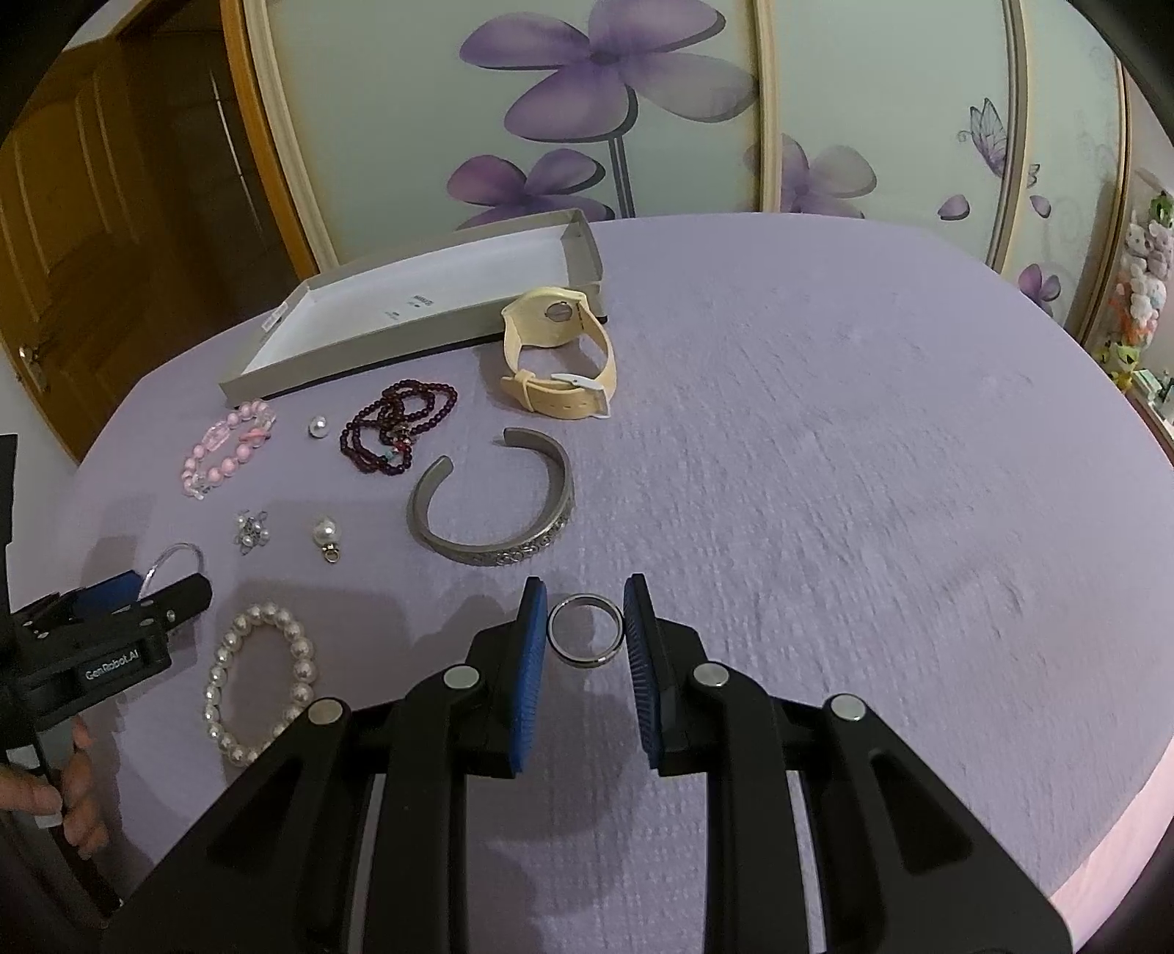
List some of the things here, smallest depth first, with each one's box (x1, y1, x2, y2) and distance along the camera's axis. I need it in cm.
- pearl earring: [312, 517, 340, 564], 17.2 cm
- pink bead bracelet: [181, 400, 275, 499], 21.5 cm
- dark red bead bracelet: [340, 379, 458, 476], 21.5 cm
- yellow wristwatch: [501, 287, 616, 420], 23.3 cm
- white rectangular tray: [221, 210, 606, 404], 33.3 cm

